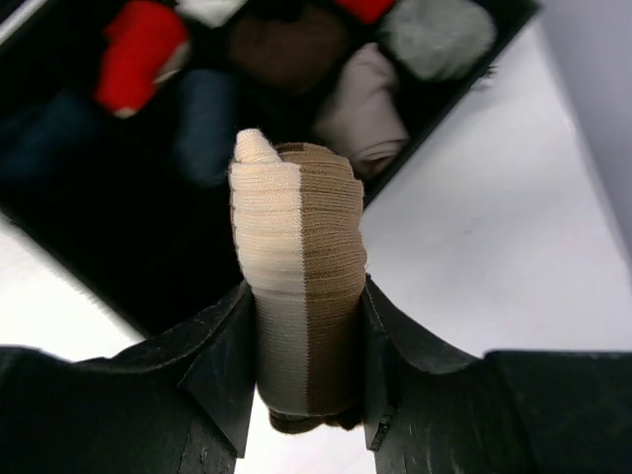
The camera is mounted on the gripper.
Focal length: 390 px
How far off is the surface at (449, 279) from the surface at (261, 445)? Reply in plain English. A string stretched from the surface at (261, 445) to the surface at (449, 279) would measure 0.209 m.
the camera and the surface at (619, 78) less than 0.7 m apart? Yes
Can you measure the surface at (510, 130) to the surface at (554, 205)? Reply in plain English. In the real scene, the surface at (510, 130) and the surface at (554, 205) are separated by 0.078 m, point to point.
Tell me if the surface at (191, 101) is nearer to the camera than 0.12 m. No
